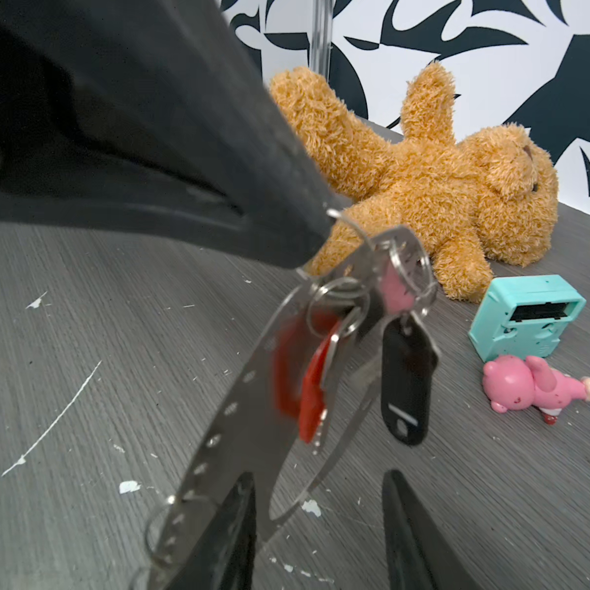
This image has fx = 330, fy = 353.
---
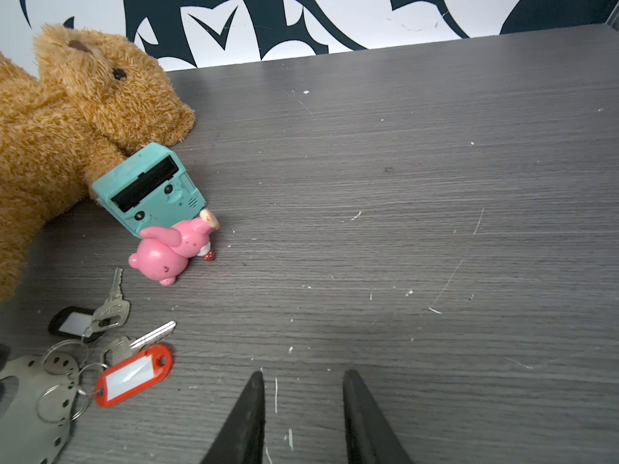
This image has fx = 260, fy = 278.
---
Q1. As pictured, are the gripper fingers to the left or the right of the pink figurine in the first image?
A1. left

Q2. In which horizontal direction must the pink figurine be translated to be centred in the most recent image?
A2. right

